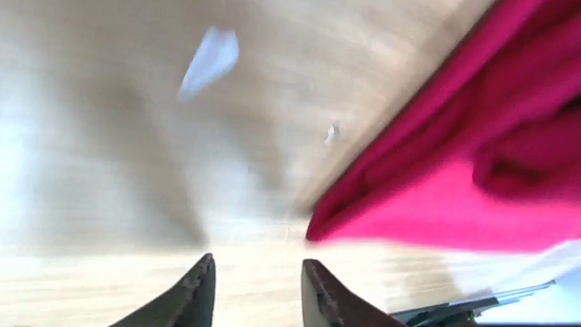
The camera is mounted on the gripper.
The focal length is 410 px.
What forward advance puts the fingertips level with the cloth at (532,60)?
Approximately 9 mm.
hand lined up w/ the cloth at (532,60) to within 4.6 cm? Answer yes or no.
No
